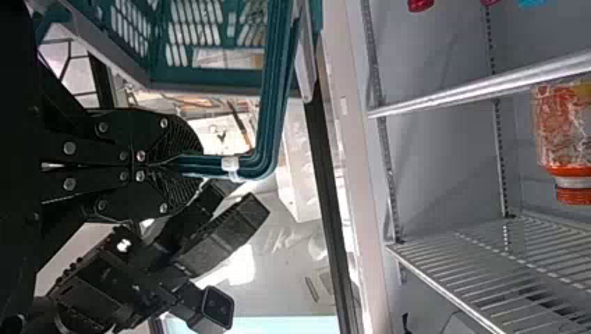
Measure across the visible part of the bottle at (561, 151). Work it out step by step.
True span ≈ 12.4 cm
Opposite edges: (561, 82), (561, 201)
Span in the image = 201 − 82 = 119 px
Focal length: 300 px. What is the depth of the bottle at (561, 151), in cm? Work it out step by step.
Distance from the camera = focal length × true span / span in the image = 300 × 12.4 / 119 = 31.3 cm
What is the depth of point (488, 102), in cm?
67.1
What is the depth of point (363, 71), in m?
0.621
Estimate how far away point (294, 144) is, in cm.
69.9
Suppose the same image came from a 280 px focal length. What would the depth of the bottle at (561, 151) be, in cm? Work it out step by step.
Distance from the camera = focal length × true span / span in the image = 280 × 12.4 / 119 = 29.2 cm
